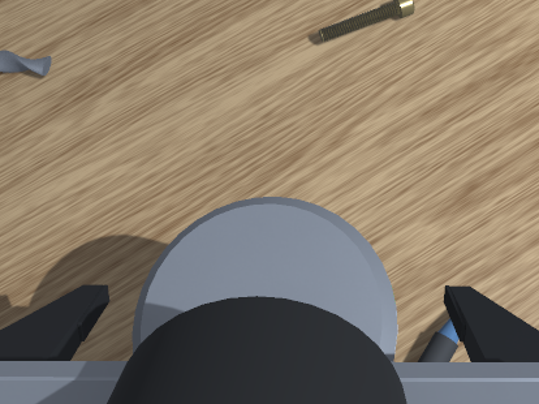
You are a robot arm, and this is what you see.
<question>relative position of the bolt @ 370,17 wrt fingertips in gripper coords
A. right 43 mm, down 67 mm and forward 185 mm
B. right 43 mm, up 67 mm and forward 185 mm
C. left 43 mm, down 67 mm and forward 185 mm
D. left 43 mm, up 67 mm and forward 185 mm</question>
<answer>B.</answer>
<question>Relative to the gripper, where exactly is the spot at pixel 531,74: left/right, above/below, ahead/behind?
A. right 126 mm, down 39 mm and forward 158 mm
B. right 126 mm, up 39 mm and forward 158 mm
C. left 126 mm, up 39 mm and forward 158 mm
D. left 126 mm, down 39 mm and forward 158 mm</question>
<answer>B.</answer>
